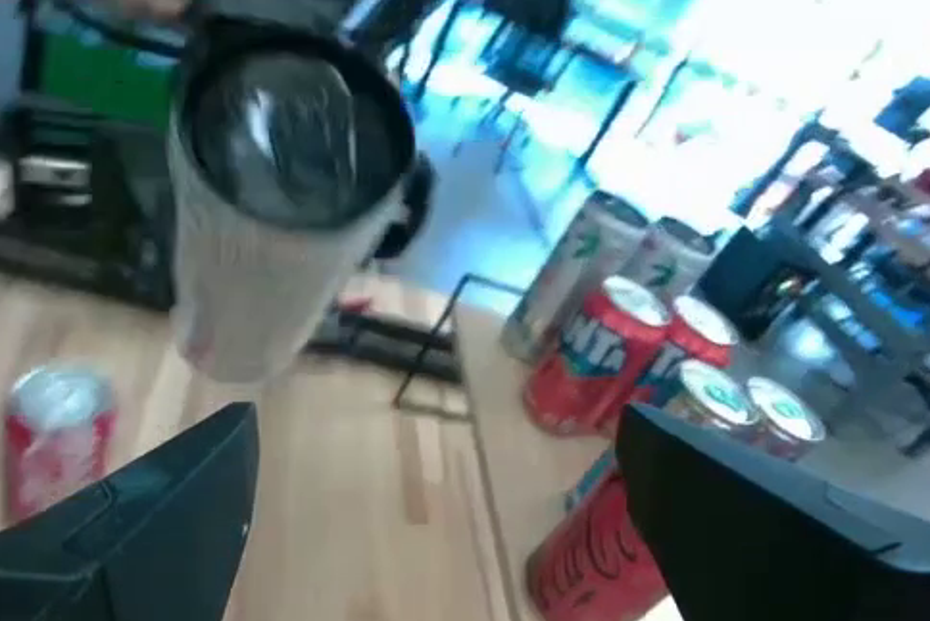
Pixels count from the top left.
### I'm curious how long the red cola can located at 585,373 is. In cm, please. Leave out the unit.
13.3

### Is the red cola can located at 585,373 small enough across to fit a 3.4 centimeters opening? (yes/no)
No.

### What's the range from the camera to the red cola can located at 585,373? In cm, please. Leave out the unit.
46.4

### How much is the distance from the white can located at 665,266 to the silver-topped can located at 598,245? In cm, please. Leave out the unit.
6.2

